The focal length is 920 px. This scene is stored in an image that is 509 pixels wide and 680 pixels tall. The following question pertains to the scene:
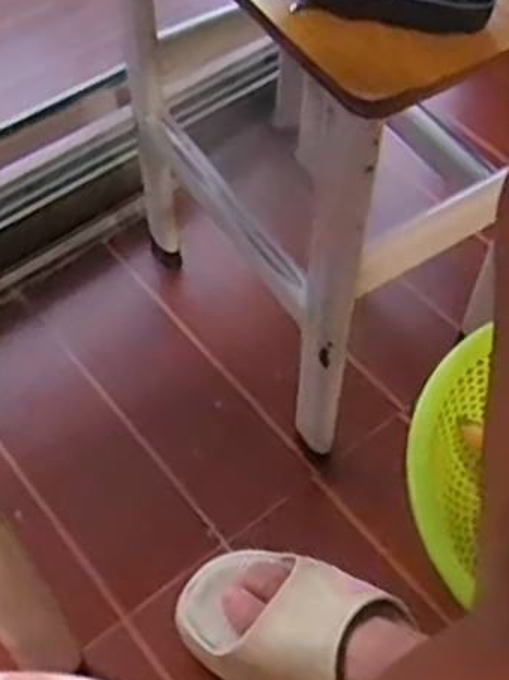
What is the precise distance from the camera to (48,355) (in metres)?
0.850

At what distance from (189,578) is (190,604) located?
0.042m

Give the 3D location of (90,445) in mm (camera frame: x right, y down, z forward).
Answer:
(-146, 94, 811)

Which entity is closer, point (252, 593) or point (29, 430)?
point (252, 593)

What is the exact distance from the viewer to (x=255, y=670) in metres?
0.653

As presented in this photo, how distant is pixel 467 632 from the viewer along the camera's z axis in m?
0.304

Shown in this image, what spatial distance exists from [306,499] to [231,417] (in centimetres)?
10.0

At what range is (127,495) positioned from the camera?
788mm

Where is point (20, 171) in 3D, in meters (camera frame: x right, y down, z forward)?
(-0.207, -0.149, 0.802)

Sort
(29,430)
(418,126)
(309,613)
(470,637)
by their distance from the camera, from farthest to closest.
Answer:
(29,430) → (418,126) → (309,613) → (470,637)

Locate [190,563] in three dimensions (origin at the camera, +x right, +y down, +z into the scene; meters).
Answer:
(-0.051, 0.180, 0.738)

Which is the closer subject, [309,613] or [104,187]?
[309,613]

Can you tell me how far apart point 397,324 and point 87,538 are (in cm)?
36.1

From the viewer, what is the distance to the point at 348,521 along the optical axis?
768mm

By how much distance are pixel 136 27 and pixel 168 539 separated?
0.409m

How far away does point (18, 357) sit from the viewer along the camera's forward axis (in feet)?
2.782

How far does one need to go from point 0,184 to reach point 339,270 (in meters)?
0.368

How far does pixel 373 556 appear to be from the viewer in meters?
0.752

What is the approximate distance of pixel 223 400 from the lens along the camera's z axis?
32.32 inches

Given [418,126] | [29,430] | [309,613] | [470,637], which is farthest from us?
[29,430]

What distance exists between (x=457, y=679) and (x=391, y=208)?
0.578 meters

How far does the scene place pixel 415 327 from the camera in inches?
35.27

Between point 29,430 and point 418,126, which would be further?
point 29,430
